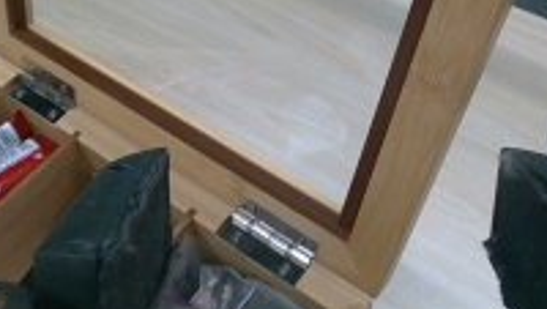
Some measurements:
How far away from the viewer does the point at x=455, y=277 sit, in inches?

11.8 inches.

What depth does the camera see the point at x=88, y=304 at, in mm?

70 millimeters.

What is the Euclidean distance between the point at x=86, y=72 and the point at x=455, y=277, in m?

0.206 meters.

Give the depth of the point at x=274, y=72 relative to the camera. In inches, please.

8.9 inches.

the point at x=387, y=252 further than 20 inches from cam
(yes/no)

No.

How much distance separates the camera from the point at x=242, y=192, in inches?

9.4 inches.

